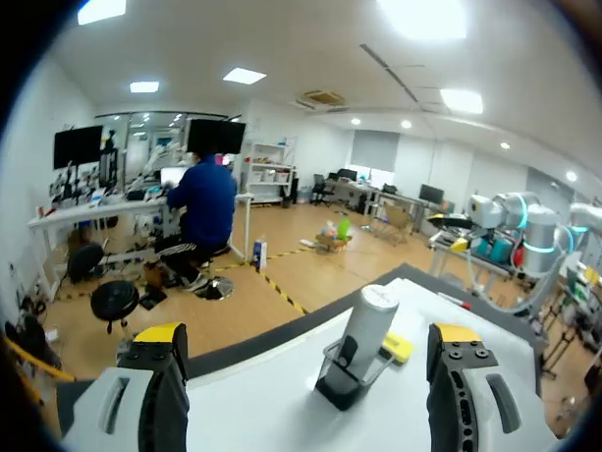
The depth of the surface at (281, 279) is 1.99 m.
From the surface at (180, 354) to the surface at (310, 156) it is 5.79 m.
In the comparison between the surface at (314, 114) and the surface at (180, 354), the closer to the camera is the surface at (180, 354).
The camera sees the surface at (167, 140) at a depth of 4.19 m.
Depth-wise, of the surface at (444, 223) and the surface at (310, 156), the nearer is the surface at (444, 223).
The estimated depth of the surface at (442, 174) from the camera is 4.09 m.
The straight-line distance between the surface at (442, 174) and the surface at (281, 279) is 4.54 m.
